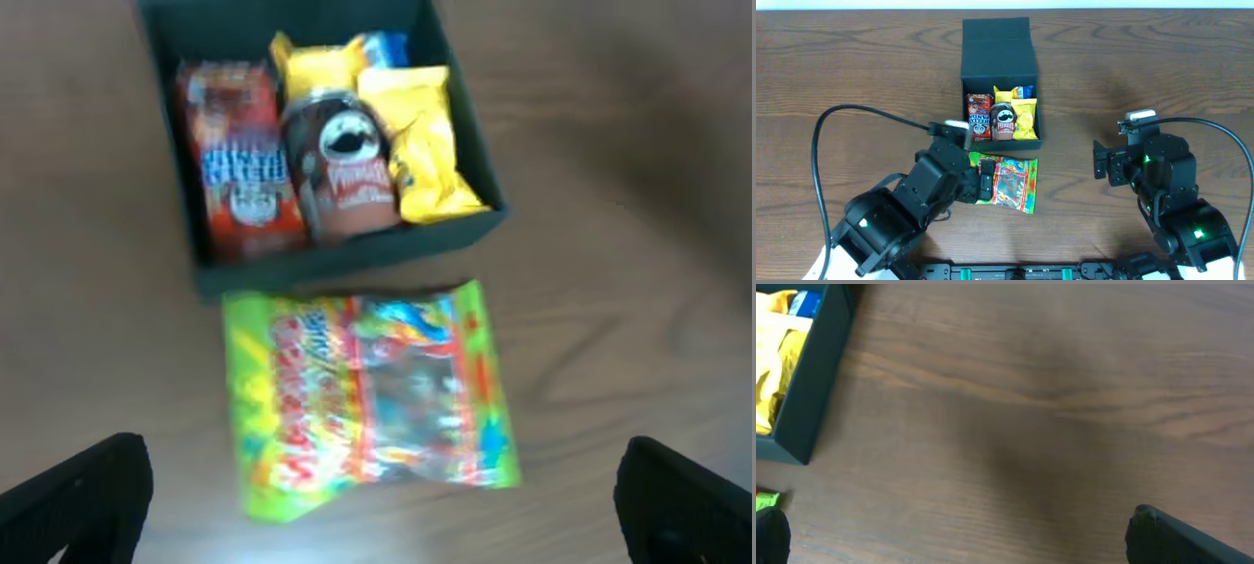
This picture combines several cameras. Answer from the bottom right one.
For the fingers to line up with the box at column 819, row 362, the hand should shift 12.6 cm left.
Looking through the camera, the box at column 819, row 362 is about 33.1 cm away.
